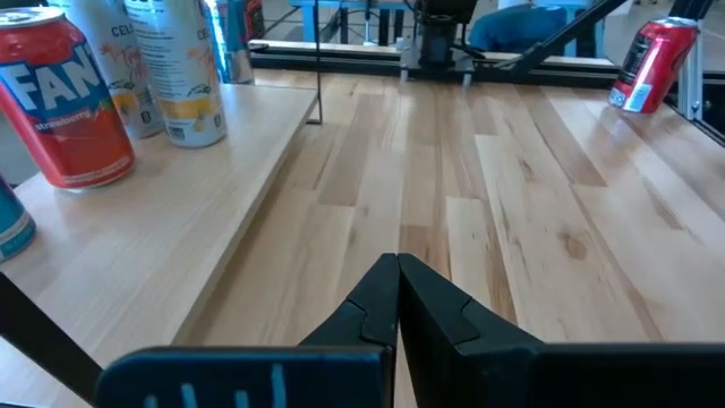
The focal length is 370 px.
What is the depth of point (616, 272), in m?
0.296
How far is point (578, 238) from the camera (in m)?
0.328
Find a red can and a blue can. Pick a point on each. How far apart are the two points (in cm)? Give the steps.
Red can: at (663, 43), depth ~ 48.3 cm
Blue can: at (18, 221), depth ~ 23.3 cm
Gap in the image plane ~ 65.9 cm
Depth gap = 48.3 - 23.3 = 25.0 cm
Distance = sqrt(gap in the image plane**2 + depth gap**2) = sqrt(65.9**2 + 25.0**2) = 70.5 cm
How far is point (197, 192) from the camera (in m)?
0.295
